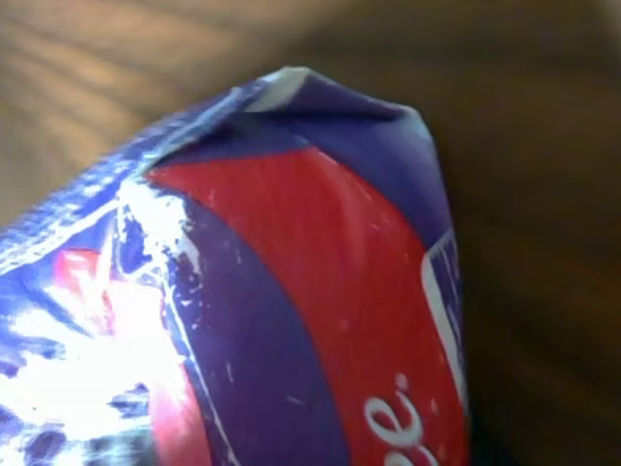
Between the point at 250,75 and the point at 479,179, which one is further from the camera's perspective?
the point at 250,75

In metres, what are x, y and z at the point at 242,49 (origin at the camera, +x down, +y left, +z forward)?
(-0.040, 0.015, 0.113)

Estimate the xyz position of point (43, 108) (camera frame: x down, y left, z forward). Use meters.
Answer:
(-0.046, 0.100, 0.190)

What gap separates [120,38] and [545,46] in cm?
11.5

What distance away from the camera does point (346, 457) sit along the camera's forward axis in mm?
61

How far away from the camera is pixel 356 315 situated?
0.064m

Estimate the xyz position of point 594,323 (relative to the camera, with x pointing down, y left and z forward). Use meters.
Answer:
(0.014, -0.044, 0.079)

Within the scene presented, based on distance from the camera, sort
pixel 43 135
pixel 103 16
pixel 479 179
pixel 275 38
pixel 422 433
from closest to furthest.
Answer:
pixel 422 433 < pixel 479 179 < pixel 275 38 < pixel 103 16 < pixel 43 135

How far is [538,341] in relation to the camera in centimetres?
8.6

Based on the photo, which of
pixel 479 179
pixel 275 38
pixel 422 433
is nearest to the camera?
pixel 422 433

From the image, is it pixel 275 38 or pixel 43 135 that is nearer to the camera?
pixel 275 38

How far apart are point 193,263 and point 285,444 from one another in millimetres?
25

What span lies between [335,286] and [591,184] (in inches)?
1.60

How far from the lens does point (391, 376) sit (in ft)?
0.209

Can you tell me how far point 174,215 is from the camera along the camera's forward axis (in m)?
0.064

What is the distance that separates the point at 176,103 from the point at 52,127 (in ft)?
0.269

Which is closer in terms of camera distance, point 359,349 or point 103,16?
point 359,349

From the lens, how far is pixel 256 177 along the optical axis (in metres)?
0.067

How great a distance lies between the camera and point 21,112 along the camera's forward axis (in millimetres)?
205

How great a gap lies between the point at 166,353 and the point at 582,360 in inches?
2.53

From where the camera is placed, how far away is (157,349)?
0.209ft

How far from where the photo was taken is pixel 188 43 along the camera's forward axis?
124 mm

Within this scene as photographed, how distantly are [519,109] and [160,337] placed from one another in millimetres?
61
